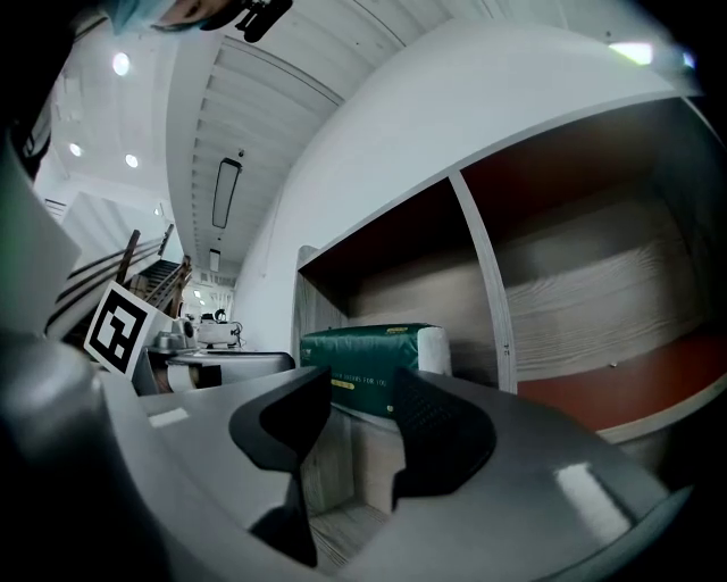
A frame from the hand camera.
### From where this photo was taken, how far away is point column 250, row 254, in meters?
2.340 meters

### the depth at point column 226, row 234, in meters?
2.531 meters

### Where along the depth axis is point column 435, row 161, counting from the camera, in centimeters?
30.0 centimeters

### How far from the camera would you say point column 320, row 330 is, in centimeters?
33.4 centimeters

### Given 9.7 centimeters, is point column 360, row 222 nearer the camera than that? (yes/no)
no

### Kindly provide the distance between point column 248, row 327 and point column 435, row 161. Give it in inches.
70.0 inches

